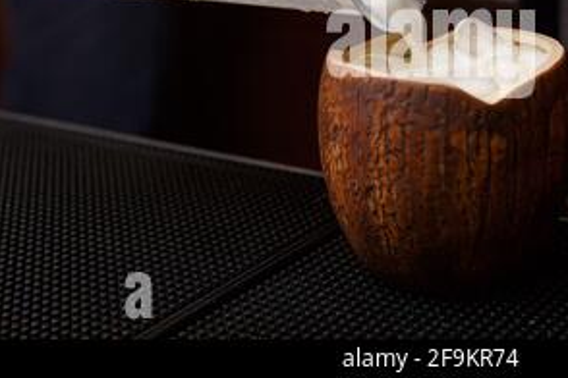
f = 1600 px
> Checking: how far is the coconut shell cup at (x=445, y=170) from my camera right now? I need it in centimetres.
71.0 centimetres
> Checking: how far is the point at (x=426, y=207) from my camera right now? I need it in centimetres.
71.7 centimetres
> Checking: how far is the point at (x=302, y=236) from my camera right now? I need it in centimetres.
81.3 centimetres
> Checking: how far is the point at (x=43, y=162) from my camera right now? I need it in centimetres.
92.9 centimetres
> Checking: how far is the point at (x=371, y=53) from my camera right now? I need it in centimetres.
76.1 centimetres
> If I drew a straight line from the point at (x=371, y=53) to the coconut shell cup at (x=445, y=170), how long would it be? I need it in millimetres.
81 millimetres
